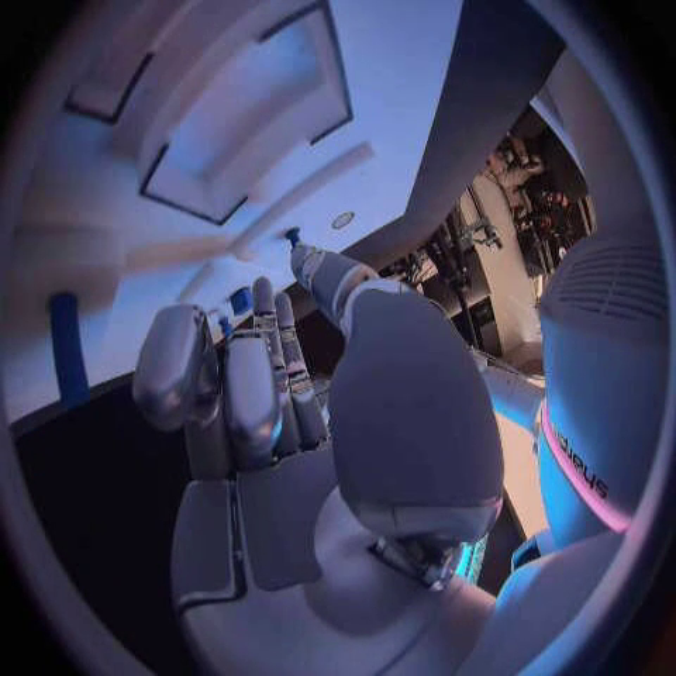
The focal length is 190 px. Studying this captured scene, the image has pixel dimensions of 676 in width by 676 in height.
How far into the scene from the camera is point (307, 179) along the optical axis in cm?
9.7

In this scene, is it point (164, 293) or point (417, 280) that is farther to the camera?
point (417, 280)

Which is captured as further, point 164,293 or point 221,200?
point 164,293

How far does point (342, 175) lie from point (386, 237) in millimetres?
226

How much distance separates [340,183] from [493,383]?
1.692 feet

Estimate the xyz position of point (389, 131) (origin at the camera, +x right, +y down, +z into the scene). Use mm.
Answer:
(33, -97, 84)

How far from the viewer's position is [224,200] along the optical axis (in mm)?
60

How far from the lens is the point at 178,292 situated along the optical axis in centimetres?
11.7

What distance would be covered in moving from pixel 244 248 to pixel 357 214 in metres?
0.108

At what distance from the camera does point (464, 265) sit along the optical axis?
1.763ft

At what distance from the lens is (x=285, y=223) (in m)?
0.119

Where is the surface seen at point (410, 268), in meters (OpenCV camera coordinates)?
(0.613, -0.436, 1.388)

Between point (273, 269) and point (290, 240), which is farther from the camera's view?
point (273, 269)

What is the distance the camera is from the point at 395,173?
0.425 ft

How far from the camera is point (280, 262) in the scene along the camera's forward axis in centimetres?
18.2

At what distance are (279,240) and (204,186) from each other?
0.300 ft

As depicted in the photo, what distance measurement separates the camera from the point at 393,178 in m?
0.135
